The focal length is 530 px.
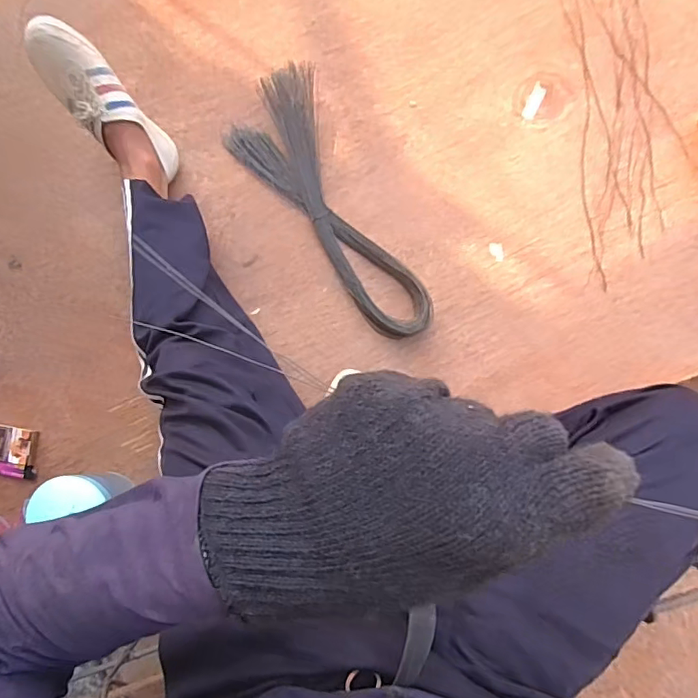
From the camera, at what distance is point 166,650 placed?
437mm

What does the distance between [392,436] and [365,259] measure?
0.705 metres

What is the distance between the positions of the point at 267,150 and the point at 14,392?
58.0 centimetres

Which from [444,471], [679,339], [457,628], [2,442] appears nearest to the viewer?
[444,471]

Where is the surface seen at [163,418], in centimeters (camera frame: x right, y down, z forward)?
(-21.9, 8.3, 58.8)

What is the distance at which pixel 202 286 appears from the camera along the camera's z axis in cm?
72.4

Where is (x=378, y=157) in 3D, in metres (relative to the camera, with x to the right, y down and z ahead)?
(0.036, -0.289, 0.901)

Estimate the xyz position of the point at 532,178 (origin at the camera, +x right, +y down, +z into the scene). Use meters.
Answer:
(0.266, -0.246, 0.909)

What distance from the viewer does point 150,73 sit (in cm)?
90.1

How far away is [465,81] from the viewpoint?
0.927 meters

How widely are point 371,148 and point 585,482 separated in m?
0.804

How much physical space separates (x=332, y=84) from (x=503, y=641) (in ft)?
2.695

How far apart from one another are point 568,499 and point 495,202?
789 millimetres

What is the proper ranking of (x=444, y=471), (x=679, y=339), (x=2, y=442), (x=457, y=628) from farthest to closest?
1. (x=679, y=339)
2. (x=2, y=442)
3. (x=457, y=628)
4. (x=444, y=471)

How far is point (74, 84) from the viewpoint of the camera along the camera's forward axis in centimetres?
73.6

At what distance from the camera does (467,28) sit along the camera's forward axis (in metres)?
0.937

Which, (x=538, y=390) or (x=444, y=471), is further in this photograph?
(x=538, y=390)

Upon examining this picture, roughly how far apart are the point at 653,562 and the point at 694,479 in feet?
0.282

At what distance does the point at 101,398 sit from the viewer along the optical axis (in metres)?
0.831

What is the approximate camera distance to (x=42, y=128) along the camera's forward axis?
877 millimetres

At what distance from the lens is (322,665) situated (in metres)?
0.411

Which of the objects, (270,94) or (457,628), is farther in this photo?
(270,94)
